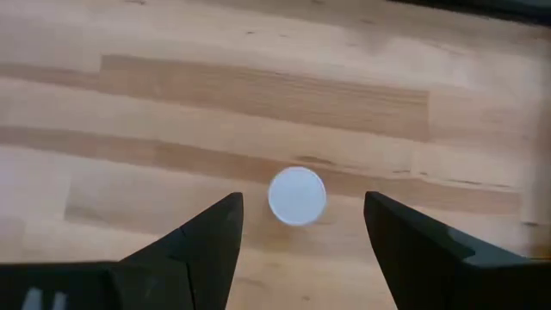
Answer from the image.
Q1. L/R offset to the white cap from the tips in m?
A1. left: 0.003

Q2. How far forward along the tool axis does the white cap sit relative to the gripper's fingertips in m? Leave out the unit.
A2. 0.014

